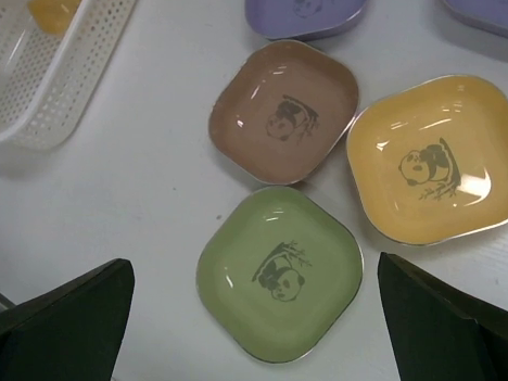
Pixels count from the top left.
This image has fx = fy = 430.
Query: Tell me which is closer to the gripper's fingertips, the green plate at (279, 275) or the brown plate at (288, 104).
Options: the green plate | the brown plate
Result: the green plate
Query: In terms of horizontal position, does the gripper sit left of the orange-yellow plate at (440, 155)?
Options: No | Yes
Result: Yes
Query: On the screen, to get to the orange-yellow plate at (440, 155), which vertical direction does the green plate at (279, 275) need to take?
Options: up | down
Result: up
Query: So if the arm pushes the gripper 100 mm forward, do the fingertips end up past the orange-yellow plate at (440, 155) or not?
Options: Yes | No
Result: No
